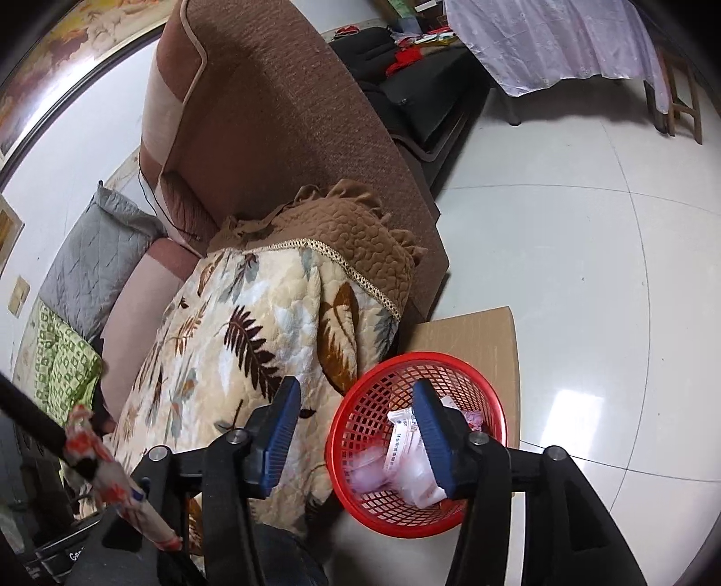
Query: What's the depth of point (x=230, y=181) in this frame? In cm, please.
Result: 59.8 cm
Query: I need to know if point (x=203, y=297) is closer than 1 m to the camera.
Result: yes
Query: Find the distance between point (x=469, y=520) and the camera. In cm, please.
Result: 4.7 cm
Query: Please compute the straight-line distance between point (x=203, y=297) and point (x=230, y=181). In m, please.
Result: 0.300 m
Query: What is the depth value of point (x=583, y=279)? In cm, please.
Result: 50.6 cm
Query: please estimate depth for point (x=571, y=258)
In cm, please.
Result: 55.2 cm
